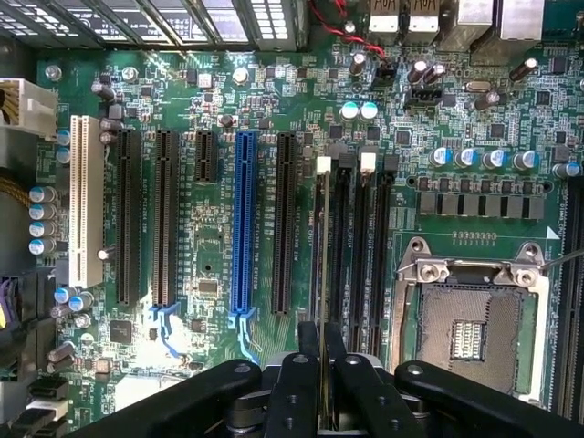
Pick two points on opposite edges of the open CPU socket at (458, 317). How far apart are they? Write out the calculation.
Physical size ~ 7.6 cm
Edges: (395, 314), (547, 323)
Size in the image = sqrt((547 - 395)**2 + (323 - 314)**2) = 152 px
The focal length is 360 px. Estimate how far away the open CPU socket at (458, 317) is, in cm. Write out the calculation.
Distance from the camera = focal length * physical size / size in the image = 360 * 7.6 / 152 = 18.0 cm
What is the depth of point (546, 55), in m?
0.173
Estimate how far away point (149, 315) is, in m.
0.192
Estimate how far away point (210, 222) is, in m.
0.188
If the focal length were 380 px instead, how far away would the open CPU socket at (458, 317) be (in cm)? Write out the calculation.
Distance from the camera = focal length * physical size / size in the image = 380 * 7.6 / 152 = 19.0 cm
